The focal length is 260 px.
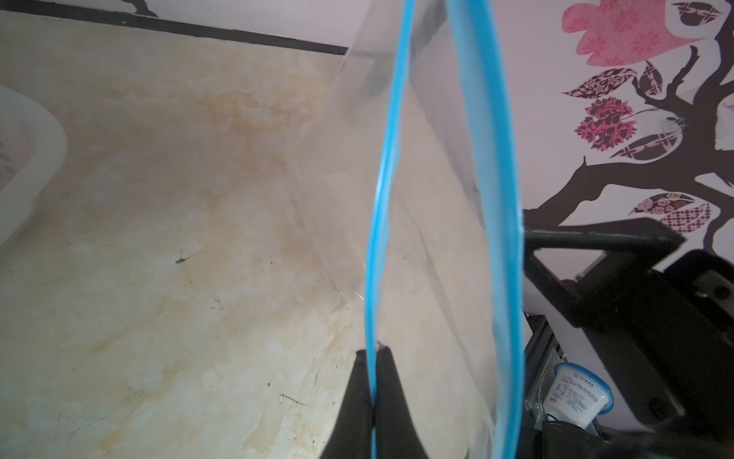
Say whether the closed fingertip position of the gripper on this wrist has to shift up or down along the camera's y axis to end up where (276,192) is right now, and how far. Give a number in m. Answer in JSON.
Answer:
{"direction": "up", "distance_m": 0.085}

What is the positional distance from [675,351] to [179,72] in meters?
0.519

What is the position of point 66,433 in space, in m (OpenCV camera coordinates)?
(-0.240, 0.159, 0.202)

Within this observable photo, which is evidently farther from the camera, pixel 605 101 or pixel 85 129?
pixel 605 101

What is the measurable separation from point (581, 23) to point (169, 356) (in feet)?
2.498

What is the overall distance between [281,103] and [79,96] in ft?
0.746

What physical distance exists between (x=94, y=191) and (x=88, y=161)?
0.031 meters

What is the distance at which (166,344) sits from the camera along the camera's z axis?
0.249 meters

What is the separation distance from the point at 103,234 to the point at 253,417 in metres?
0.228

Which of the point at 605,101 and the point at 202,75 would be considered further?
the point at 605,101

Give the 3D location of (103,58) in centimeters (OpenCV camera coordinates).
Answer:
(-31.4, -17.4, 29.8)

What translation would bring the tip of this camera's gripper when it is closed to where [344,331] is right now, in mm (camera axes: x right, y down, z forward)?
(-36, 95, 257)

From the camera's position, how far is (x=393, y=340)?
40.1cm

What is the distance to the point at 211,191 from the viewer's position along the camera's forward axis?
1.039 feet

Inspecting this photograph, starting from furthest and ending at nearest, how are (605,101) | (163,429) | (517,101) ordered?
(517,101)
(605,101)
(163,429)

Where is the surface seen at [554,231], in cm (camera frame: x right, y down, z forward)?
(9.1, 0.6, 12.6)

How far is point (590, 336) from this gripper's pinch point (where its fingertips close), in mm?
142

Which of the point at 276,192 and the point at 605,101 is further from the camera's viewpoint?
the point at 605,101

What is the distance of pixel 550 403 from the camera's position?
50.3cm

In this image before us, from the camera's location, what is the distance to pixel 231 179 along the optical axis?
1.097 feet

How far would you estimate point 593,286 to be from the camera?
0.144 meters

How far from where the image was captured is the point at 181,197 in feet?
0.973

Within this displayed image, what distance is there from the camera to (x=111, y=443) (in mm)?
212

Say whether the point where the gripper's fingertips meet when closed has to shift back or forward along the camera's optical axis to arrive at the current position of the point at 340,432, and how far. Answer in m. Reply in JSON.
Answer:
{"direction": "back", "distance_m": 0.035}

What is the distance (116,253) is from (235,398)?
0.592 ft

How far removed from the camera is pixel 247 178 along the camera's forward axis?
1.139 ft

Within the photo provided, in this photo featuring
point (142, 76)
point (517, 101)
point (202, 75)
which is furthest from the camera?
point (517, 101)
